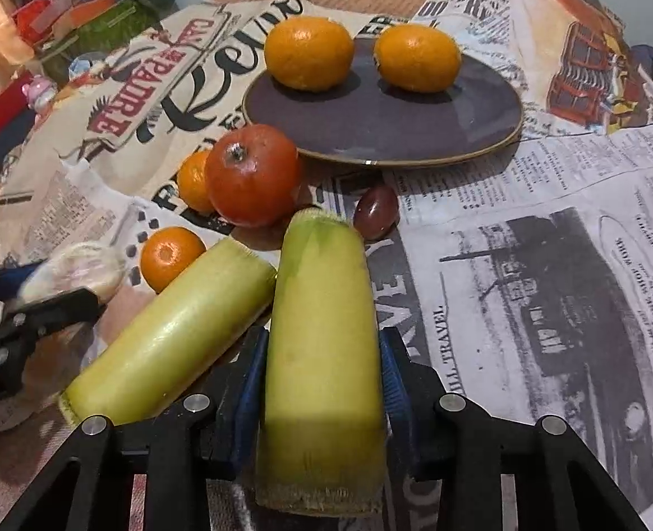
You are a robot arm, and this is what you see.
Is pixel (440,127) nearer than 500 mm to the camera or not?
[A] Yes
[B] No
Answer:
[A]
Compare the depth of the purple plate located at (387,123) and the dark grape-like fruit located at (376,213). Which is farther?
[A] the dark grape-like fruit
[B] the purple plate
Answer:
[B]
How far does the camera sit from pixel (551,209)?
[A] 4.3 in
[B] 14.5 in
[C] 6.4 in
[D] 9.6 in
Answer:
[C]
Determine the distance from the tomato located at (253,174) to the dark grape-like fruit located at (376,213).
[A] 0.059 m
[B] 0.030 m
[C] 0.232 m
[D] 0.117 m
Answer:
[A]
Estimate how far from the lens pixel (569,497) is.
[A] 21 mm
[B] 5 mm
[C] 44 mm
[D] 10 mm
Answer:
[C]
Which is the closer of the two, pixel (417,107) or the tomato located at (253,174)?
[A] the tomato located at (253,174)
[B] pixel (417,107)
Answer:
[A]
